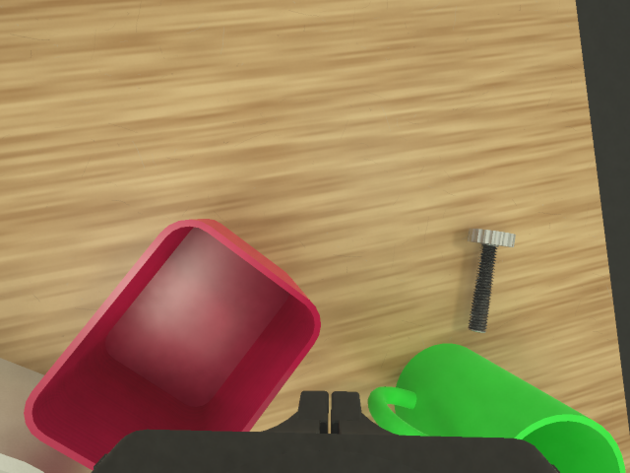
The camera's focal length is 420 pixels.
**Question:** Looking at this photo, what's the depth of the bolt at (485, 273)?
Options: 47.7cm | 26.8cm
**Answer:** 26.8cm

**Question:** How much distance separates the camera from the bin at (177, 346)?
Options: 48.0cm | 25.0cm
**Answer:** 25.0cm

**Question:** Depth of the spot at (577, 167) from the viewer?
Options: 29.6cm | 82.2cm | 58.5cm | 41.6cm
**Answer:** 29.6cm

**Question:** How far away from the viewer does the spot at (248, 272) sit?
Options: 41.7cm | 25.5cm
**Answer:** 25.5cm

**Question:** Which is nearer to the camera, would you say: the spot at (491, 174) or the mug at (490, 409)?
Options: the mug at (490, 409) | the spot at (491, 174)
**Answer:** the mug at (490, 409)

